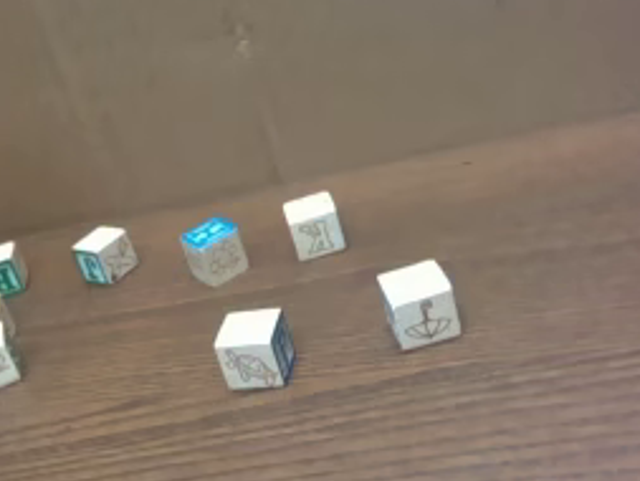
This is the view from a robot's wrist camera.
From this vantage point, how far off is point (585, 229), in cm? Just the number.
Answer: 48.1
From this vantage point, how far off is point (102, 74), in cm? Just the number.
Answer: 62.2
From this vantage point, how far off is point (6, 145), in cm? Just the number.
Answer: 66.3
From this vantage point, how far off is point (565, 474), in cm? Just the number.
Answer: 33.1
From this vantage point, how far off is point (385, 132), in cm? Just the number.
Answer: 62.1
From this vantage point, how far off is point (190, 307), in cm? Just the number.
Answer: 51.1
